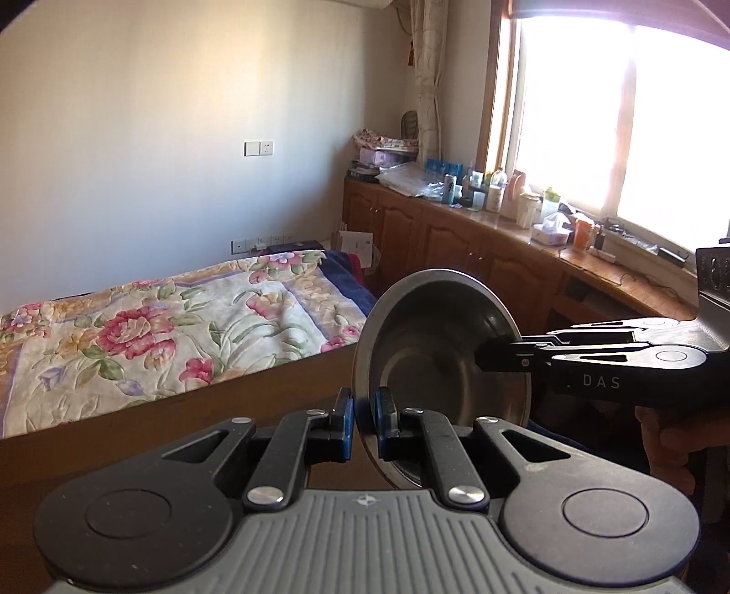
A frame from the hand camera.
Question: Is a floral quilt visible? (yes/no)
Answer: Yes

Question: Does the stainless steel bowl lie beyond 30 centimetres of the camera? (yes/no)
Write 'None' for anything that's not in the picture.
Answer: No

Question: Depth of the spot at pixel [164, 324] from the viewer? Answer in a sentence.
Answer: The spot at pixel [164, 324] sits about 89.6 centimetres away.

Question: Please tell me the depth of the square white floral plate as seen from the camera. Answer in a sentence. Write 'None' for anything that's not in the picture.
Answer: None

